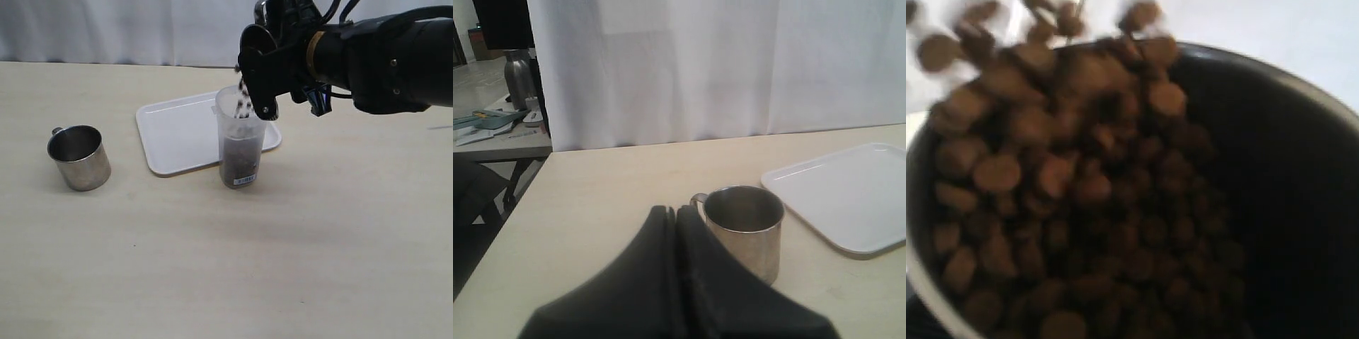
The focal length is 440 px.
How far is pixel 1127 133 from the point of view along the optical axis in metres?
0.107

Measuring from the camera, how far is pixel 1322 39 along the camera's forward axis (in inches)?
14.87

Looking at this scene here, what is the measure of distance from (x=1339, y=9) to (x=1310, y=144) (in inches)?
12.75

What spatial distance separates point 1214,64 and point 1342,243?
0.051 m

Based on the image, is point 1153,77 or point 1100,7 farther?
point 1100,7

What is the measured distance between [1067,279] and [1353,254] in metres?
0.061

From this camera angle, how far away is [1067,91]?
0.105 m

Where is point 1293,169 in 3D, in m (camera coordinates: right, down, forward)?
(0.039, 0.000, 0.110)

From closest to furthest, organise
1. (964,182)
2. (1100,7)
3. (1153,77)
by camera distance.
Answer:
(964,182)
(1153,77)
(1100,7)

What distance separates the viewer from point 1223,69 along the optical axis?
0.364 feet

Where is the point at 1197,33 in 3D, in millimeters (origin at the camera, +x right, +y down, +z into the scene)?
(61, -128, 417)

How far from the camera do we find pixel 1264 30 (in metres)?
0.395

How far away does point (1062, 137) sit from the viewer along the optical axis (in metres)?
0.099

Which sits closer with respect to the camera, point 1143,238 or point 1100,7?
point 1143,238

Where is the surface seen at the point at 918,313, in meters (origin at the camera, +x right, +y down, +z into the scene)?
(-0.036, 0.024, 0.076)

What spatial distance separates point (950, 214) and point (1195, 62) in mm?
68

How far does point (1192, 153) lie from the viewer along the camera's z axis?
11.5 centimetres

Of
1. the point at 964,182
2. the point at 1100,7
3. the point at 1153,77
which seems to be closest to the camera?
the point at 964,182

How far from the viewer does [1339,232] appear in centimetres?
10.2

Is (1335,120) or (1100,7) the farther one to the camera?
(1100,7)

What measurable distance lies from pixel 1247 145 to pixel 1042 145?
0.053 meters

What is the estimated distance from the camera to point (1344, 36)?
372 millimetres

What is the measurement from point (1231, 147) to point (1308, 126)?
0.067ft
